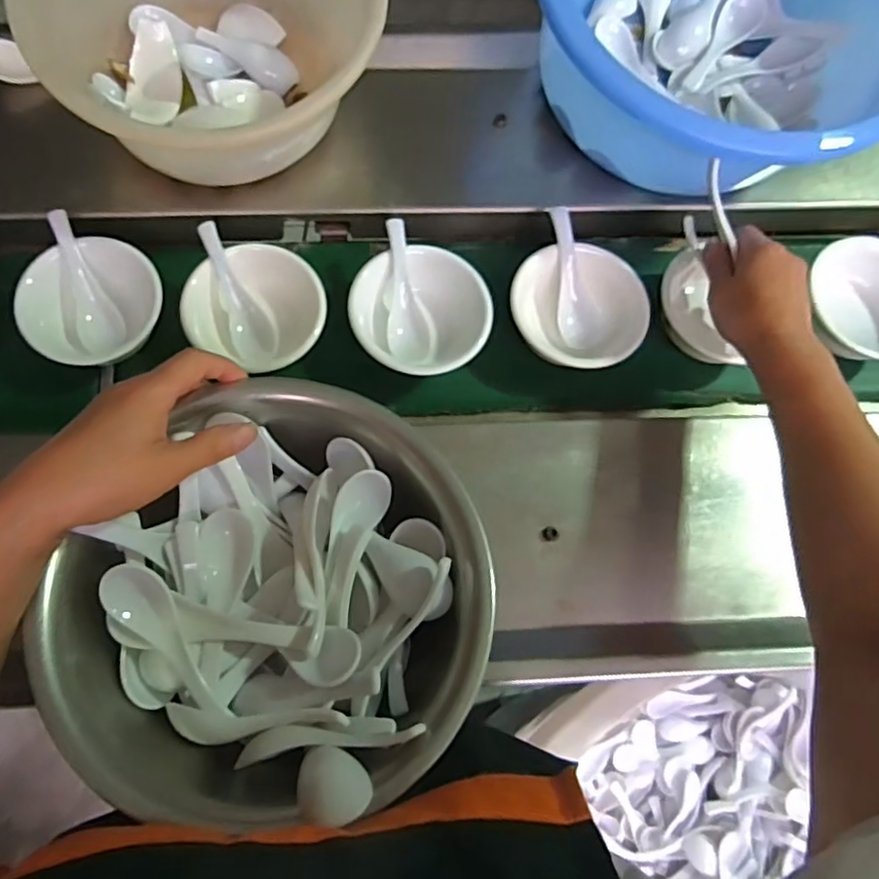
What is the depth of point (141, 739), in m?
0.320
